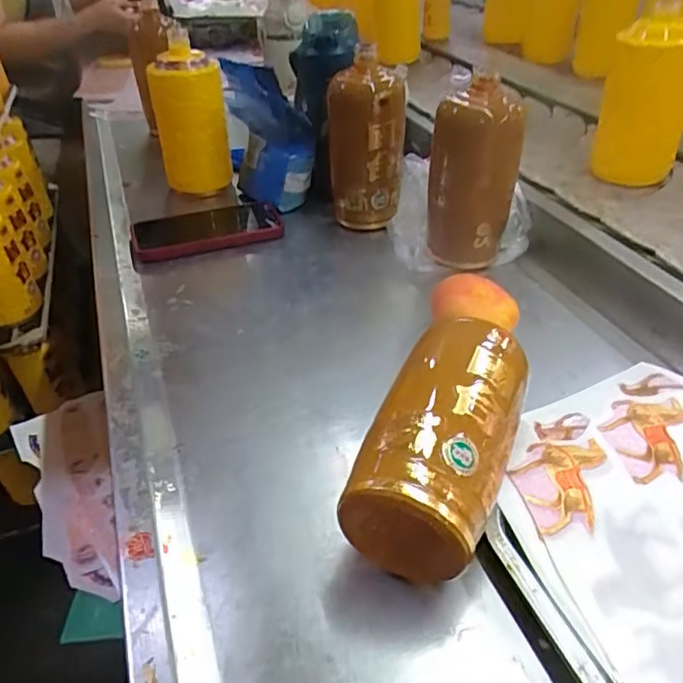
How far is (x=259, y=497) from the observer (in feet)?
1.27

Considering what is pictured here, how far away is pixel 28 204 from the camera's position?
955mm

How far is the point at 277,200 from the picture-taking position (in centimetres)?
74.5

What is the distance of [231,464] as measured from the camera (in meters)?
0.41

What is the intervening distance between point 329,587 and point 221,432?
147 millimetres

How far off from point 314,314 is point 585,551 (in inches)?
12.01

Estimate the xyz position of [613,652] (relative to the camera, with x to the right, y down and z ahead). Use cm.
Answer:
(14.1, 16.1, 30.0)

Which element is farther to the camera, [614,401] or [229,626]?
[614,401]

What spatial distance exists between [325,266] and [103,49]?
102.9 centimetres

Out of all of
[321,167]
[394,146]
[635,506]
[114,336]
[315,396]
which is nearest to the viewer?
[635,506]

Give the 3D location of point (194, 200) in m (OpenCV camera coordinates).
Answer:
(-0.190, -0.183, 0.751)

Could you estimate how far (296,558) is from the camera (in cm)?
34.9

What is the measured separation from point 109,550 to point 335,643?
432mm

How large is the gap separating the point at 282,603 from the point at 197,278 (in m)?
0.37

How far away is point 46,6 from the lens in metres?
1.19

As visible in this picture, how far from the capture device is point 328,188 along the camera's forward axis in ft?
2.42

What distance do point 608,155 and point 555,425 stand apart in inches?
17.18

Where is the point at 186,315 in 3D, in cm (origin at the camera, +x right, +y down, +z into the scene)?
(-14.7, -2.5, 54.8)

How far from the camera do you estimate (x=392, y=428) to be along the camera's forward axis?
1.080 ft

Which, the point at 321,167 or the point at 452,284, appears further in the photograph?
the point at 321,167

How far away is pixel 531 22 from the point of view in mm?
1259

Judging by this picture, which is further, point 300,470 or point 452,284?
point 452,284

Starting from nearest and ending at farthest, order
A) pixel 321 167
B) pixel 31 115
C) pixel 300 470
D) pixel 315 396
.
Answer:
pixel 300 470 < pixel 315 396 < pixel 321 167 < pixel 31 115
